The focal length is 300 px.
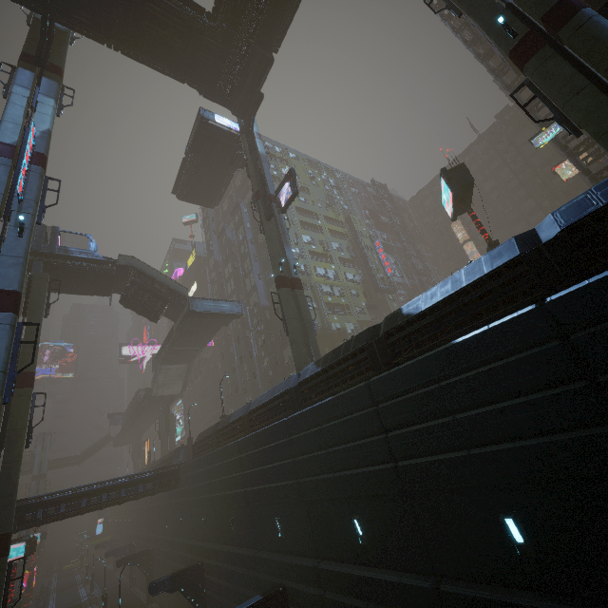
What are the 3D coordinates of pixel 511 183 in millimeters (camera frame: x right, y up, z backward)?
(42505, 24608, -62250)

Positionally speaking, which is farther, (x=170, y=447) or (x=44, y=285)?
(x=170, y=447)

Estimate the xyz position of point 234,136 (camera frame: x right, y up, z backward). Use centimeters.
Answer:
(-724, 1739, -3153)

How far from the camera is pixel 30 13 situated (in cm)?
2230

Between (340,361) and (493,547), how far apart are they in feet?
24.3

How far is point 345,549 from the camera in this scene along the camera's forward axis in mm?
11820

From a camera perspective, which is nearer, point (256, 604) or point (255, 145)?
point (256, 604)

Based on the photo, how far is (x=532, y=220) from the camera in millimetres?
58156

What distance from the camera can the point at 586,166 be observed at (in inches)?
967

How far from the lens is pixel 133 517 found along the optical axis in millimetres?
46781

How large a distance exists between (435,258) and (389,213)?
17.7 meters

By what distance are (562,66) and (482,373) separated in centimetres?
1150

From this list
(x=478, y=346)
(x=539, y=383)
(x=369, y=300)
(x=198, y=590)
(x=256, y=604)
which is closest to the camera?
(x=539, y=383)

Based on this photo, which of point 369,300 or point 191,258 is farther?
point 191,258

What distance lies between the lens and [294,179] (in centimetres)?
2483

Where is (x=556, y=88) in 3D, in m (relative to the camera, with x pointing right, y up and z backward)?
(9.02, 7.70, -10.88)

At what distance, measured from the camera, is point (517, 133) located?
2357 inches

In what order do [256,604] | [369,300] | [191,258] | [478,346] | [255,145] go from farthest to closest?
[191,258]
[369,300]
[255,145]
[256,604]
[478,346]

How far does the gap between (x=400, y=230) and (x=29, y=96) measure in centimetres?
6245

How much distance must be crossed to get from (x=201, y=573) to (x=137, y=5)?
41.5m

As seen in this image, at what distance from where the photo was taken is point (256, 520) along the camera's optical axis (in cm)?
1739

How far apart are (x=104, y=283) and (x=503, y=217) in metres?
70.3

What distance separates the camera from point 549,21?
36.6 ft
